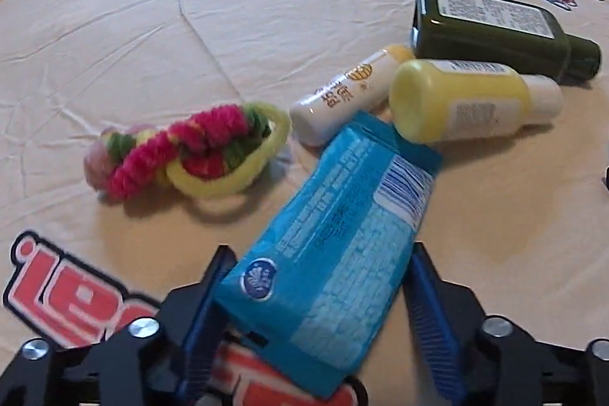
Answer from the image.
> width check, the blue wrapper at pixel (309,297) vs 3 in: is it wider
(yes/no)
No.
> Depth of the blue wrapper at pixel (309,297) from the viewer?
9.6 cm.
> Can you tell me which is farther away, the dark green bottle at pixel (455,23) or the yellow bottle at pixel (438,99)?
The dark green bottle.
